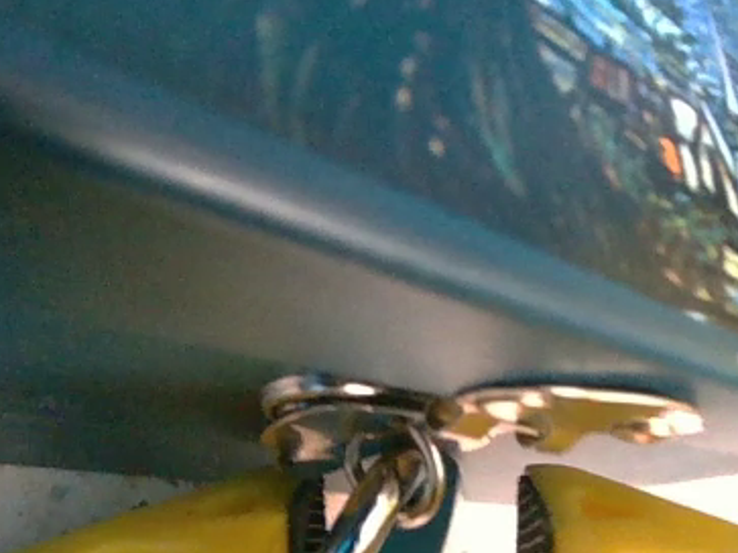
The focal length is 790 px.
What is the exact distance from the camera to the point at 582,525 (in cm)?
7.4

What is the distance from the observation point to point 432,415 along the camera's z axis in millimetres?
64

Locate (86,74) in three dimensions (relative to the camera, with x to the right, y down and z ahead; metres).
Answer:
(-0.013, -0.009, 0.035)

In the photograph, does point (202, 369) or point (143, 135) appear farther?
point (202, 369)

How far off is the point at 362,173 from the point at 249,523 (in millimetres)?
46

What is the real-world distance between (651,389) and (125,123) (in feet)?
0.133

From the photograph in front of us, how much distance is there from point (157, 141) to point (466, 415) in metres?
0.035

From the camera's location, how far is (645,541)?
2.79 inches

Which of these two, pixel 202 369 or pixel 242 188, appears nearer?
pixel 242 188

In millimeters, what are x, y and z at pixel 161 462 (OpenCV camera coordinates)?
(-23, 21, 91)

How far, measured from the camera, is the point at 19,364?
5.9cm

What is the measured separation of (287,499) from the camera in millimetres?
81

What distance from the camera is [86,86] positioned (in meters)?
0.035

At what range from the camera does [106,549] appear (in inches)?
2.83

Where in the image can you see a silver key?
(590, 421)

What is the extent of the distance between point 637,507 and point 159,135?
6.2 centimetres

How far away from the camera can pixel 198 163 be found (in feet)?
0.122
